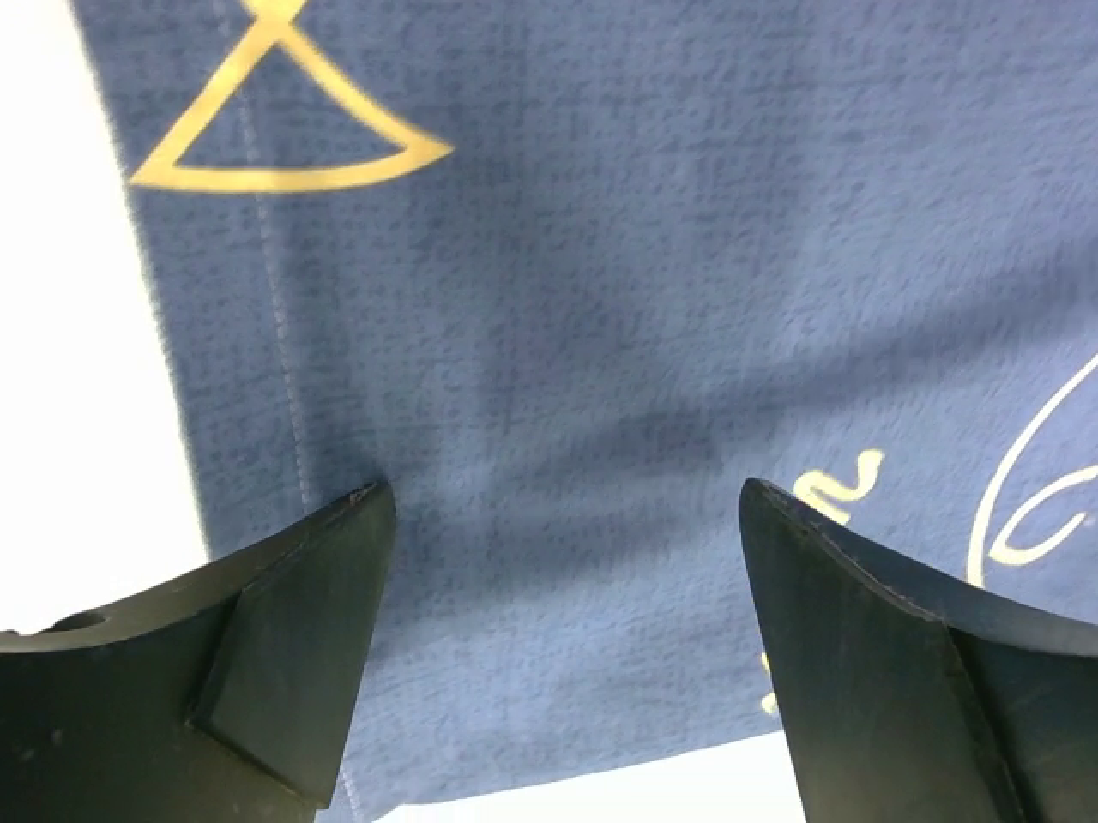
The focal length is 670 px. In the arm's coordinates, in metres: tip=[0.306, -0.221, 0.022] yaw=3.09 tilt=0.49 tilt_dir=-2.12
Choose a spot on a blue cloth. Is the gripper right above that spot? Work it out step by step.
Blue cloth: at (723, 240)
Where the gripper would land: (557, 489)
Gap right in the image ≈ 0.034 m
Gap up in the image ≈ 0.054 m
Image right, in the arm's axes = (cos(yaw), sin(yaw)) = (cos(3.09), sin(3.09)) = (-0.999, 0.052)
Image up, in the arm's axes = (-sin(yaw), cos(yaw)) = (-0.052, -0.999)
Move = gap right · image right + gap up · image up = 0.034 · (-0.999, 0.052) + 0.054 · (-0.052, -0.999) = (-0.037, -0.052) m
Target = tip + move = (0.306, -0.221) + (-0.037, -0.052) = (0.269, -0.273) m
Length of the move = √((-0.037)² + (-0.052)²) = 0.064 m
Lined up (within 0.02 m)? 0.064 ≥ 0.02, so no
